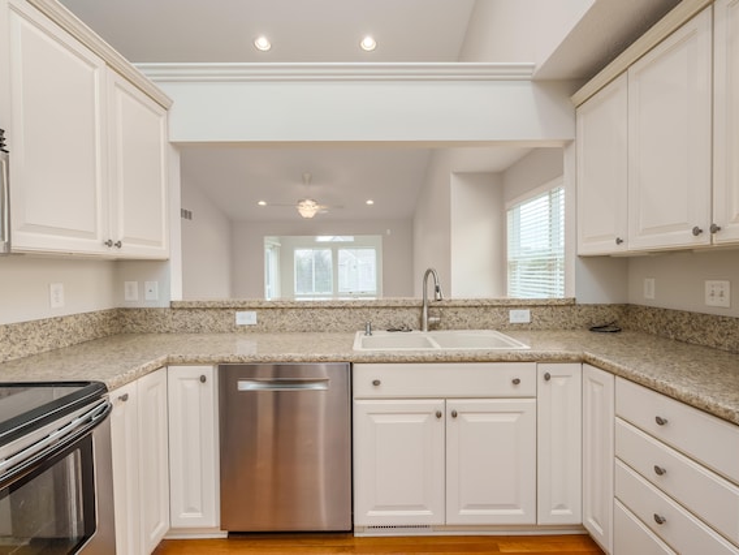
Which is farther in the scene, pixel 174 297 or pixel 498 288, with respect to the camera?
pixel 498 288

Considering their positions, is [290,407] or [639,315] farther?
[639,315]

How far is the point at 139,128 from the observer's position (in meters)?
1.88

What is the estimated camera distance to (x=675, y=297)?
1827mm

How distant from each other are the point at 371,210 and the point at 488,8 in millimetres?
4942

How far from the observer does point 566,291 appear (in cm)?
222

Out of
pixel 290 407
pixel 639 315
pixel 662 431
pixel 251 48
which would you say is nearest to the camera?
pixel 662 431

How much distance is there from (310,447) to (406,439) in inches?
16.5

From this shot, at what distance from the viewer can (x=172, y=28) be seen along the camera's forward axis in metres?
3.40

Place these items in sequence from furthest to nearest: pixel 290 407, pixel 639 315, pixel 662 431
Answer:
pixel 639 315
pixel 290 407
pixel 662 431

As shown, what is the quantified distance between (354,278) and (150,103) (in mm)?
6982

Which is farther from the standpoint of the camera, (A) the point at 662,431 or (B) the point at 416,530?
(B) the point at 416,530

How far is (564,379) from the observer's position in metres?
1.66

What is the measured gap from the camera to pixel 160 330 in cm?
219

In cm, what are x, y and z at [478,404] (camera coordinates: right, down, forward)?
(47, 55, 166)

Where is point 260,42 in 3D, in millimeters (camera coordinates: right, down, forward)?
(-994, -2154, 3544)

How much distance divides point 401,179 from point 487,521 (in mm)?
5397

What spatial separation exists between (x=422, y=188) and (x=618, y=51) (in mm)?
4792

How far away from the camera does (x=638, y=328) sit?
6.79ft

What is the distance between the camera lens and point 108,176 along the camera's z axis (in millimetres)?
1664

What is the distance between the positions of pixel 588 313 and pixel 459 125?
1.28 metres

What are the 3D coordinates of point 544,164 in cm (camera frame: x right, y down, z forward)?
(144, -92, 314)

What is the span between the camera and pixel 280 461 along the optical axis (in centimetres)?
167
